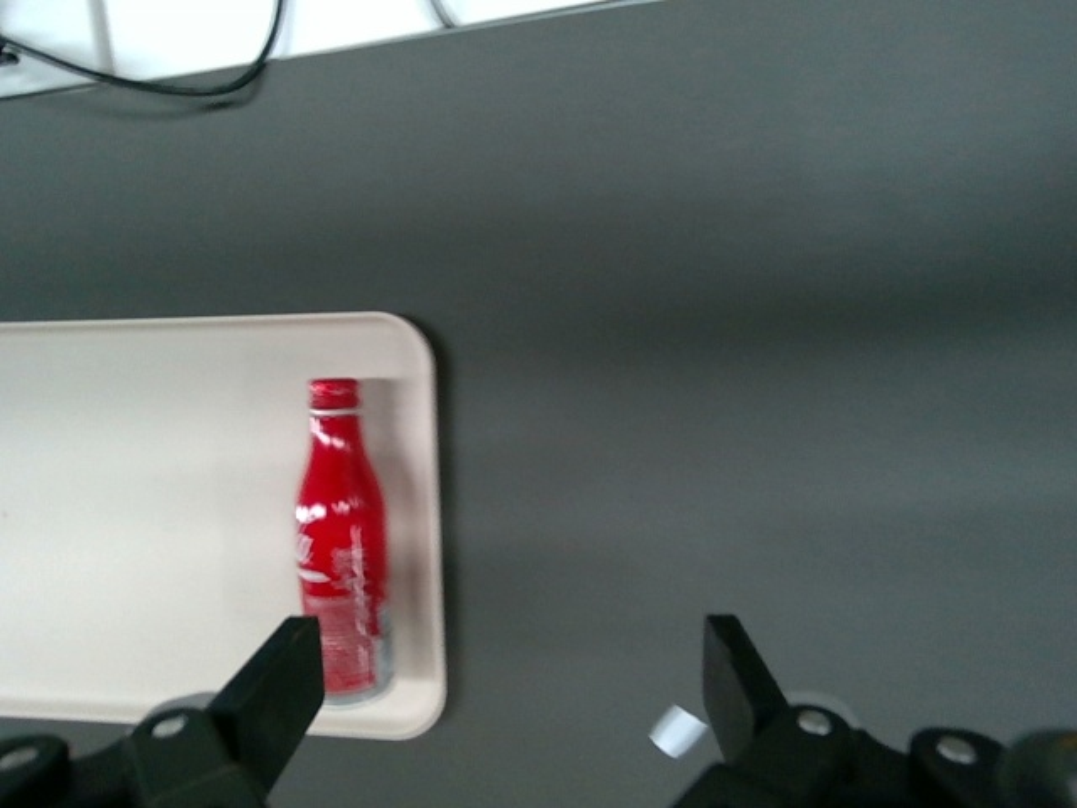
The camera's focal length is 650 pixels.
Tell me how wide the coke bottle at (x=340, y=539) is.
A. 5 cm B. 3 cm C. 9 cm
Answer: A
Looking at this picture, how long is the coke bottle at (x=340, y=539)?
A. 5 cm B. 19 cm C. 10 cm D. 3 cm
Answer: B
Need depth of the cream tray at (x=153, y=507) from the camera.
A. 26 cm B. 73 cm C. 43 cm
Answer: C
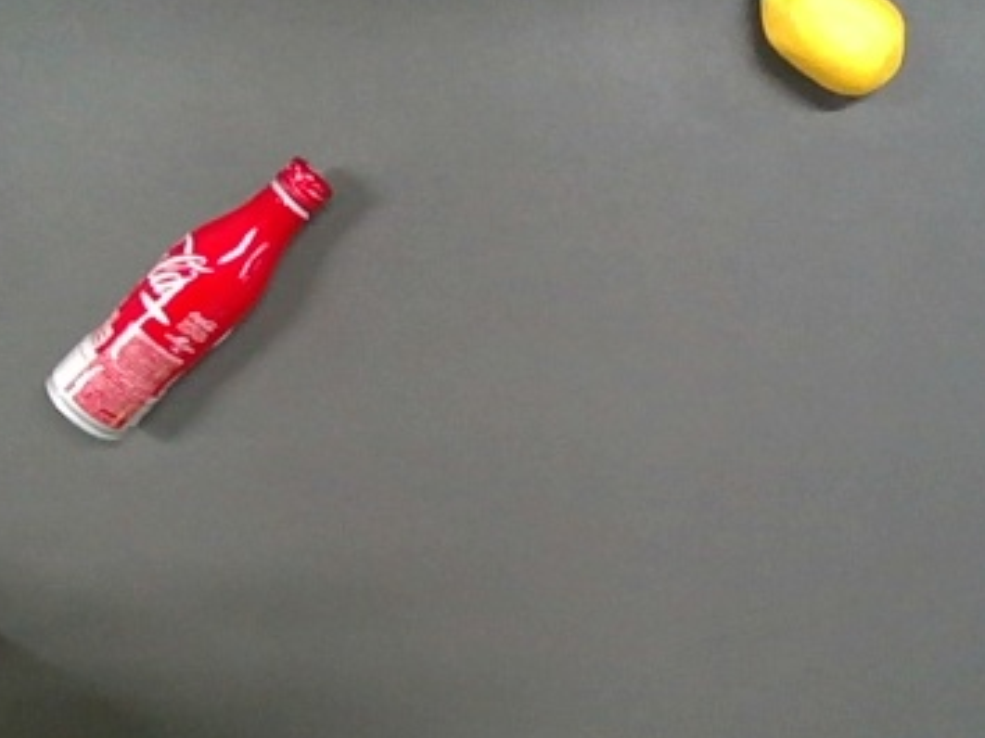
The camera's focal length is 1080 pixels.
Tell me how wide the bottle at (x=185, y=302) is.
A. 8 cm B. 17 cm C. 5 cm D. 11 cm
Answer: C
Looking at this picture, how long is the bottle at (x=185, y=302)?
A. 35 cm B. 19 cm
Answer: B
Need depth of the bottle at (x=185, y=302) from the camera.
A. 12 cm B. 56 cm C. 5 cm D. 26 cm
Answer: B
